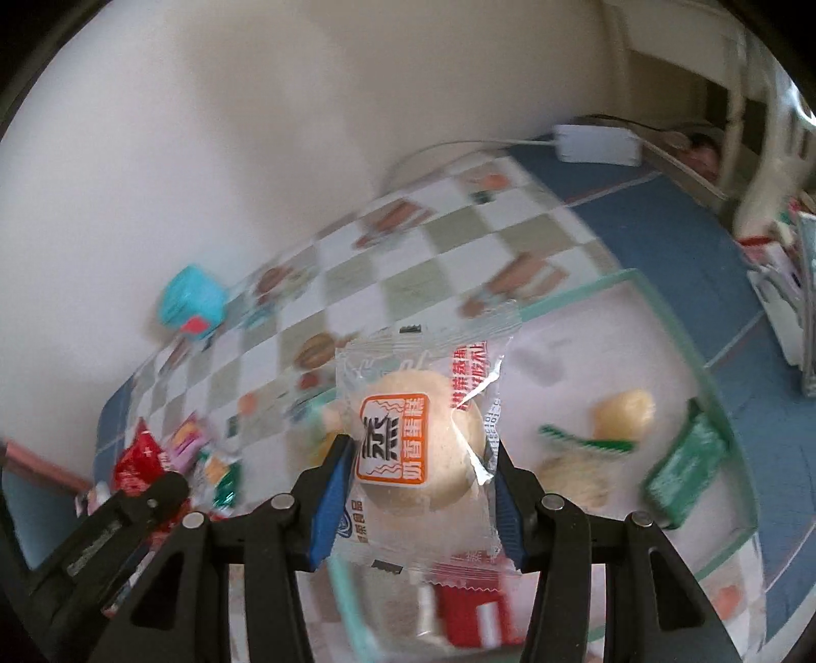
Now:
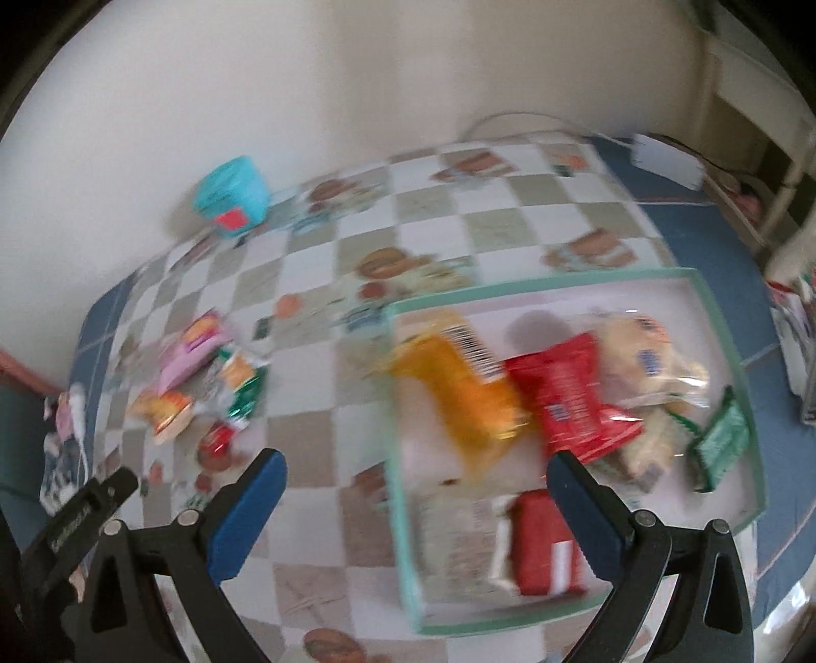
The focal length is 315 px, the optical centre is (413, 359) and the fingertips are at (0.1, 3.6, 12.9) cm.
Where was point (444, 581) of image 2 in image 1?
[388, 635]
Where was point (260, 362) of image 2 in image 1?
[231, 459]
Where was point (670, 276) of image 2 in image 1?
[606, 286]
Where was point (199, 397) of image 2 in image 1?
[193, 492]
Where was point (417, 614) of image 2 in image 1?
[369, 661]
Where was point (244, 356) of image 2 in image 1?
[218, 456]
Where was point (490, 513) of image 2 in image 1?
[410, 581]
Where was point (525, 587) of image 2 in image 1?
[457, 642]
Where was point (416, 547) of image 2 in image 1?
[364, 607]
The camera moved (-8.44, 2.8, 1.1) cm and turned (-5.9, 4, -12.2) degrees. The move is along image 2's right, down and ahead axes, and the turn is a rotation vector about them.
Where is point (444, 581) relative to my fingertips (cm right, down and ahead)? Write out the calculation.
Same point in image 1: (388, 635)
Lens distortion: too large to triangulate
Depth ≈ 15.8 cm
Right of the camera ≈ 1.9 cm
Down from the camera ≈ 13.7 cm
From the fingertips = (right, down, depth) - fingertips = (1.9, 13.7, 15.8) - (0.1, 3.6, 12.9) = (1.8, 10.1, 2.9) cm
Between the fingers? no
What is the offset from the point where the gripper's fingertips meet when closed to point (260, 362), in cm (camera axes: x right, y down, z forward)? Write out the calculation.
Same point in image 1: (231, 459)
Lens distortion: too large to triangulate
Depth ≈ 24.4 cm
Right of the camera ≈ -13.0 cm
Down from the camera ≈ 0.3 cm
From the fingertips = (right, down, depth) - fingertips = (-13.0, 0.3, 24.4) - (0.1, 3.6, 12.9) = (-13.1, -3.3, 11.5) cm
Between the fingers? no
